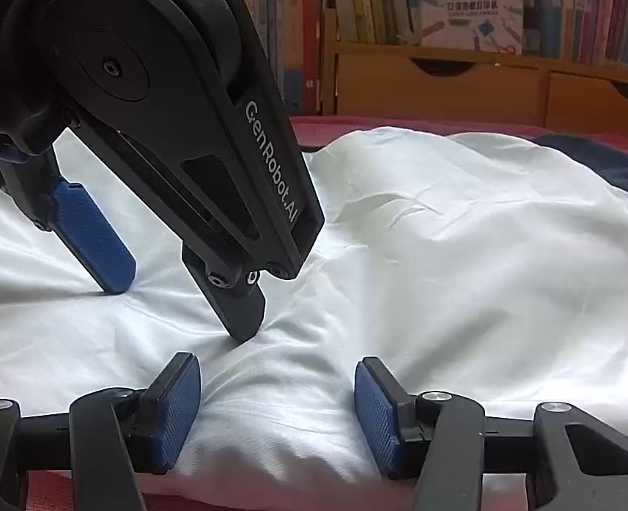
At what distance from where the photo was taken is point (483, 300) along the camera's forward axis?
18.0cm

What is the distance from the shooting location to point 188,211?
0.435 feet

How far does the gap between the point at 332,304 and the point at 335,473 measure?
0.217 ft

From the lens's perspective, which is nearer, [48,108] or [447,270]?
[48,108]

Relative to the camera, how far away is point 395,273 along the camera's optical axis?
0.601 feet

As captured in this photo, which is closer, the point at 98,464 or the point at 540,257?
the point at 98,464

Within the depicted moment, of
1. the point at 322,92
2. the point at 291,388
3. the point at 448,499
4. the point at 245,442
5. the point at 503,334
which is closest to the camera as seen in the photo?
the point at 448,499

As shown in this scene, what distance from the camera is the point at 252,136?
105 millimetres

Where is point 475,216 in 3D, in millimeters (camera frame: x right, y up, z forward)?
(62, 15, 205)

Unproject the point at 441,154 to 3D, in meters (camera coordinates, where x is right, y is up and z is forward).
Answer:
(0.060, 0.047, 0.251)

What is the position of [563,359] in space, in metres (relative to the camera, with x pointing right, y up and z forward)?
(0.081, -0.034, 0.163)

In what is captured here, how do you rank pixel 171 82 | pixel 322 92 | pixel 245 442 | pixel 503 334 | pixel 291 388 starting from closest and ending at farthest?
pixel 171 82 → pixel 245 442 → pixel 291 388 → pixel 503 334 → pixel 322 92

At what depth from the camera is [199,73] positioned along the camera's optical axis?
0.291 feet

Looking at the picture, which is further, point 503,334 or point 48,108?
point 503,334

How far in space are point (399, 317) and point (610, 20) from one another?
59.5 centimetres

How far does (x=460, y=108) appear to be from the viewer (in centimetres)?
56.8

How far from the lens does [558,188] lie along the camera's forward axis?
0.21 meters

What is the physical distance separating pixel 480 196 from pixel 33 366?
171 millimetres

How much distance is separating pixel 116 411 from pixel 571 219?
0.611 ft

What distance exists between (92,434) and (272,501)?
0.168 ft

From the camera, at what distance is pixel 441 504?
2.58 inches

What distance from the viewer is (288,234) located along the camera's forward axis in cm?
12.5

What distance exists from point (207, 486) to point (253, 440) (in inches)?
0.62
